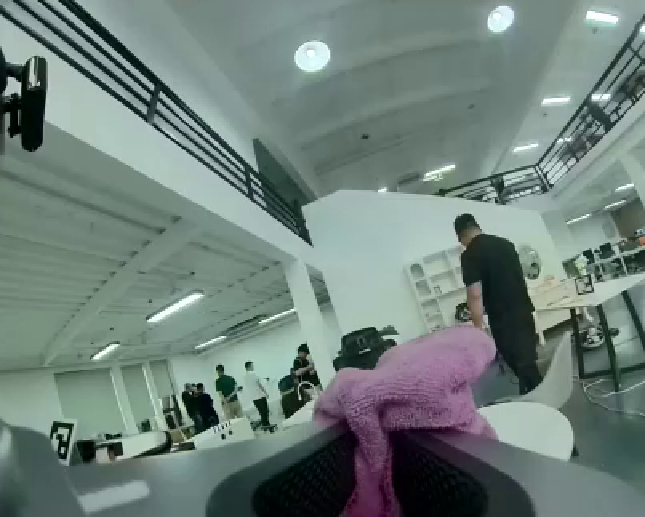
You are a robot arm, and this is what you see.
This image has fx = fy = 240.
checking depth order, the spot at (471, 277) or the spot at (488, 212) nearer the camera?
=> spot at (471, 277)
What depth does the camera see the spot at (564, 376) at? [metres] Just the number.
=> 0.55
What's the camera's distance to the spot at (388, 221)? [metres] Just the number.
=> 4.20
